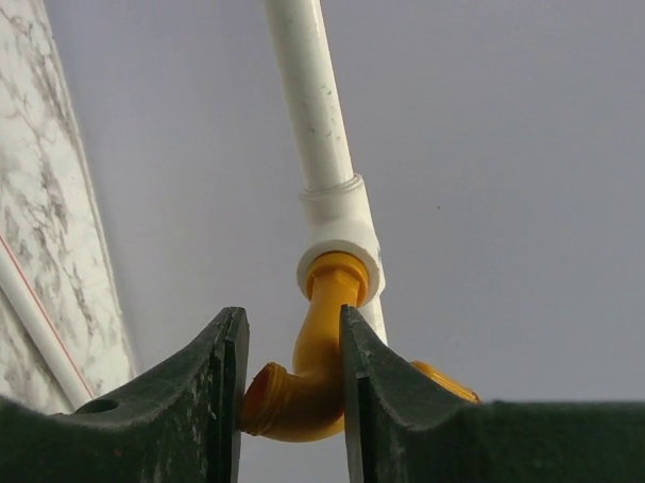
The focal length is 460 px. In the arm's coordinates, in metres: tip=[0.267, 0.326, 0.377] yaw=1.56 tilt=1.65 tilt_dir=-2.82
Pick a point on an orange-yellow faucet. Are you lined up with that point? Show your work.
Orange-yellow faucet: pixel (292, 409)
Spot straight below the gripper: left of the picture
Error right in the picture ~ 0.008 m
Error up in the picture ~ -0.031 m
Picture right, in the arm's axes = (cos(yaw), sin(yaw)) = (cos(1.56), sin(1.56)) = (0.011, 1.000)
Picture up, in the arm's axes = (-sin(yaw), cos(yaw)) = (-1.000, 0.011)
Move = error right * picture right + error up * picture up = 0.008 * (0.011, 1.000) + (-0.031) * (-1.000, 0.011) = (0.031, 0.008) m
Goal = tip + move = (0.267, 0.326) + (0.031, 0.008) = (0.298, 0.334) m
Length of the move = sqrt(0.031**2 + 0.008**2) = 0.032 m
Lined up (within 0.02 m)? 0.032 >= 0.02, so no
